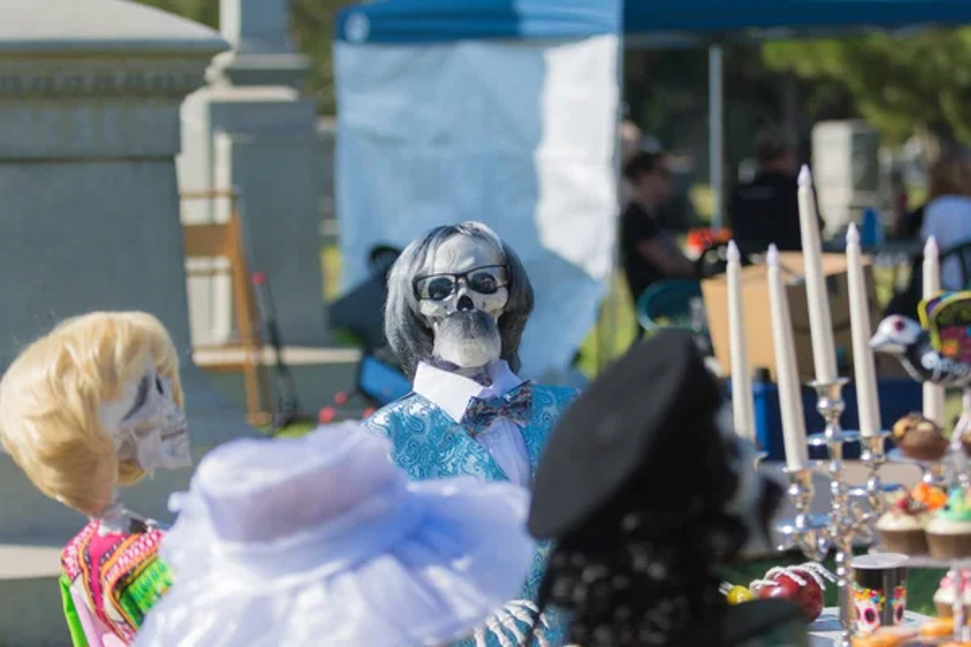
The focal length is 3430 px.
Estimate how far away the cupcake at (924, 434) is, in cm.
441.0
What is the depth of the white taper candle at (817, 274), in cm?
470.7
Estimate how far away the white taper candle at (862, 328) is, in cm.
473.8
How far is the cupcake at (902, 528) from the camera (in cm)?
421.9
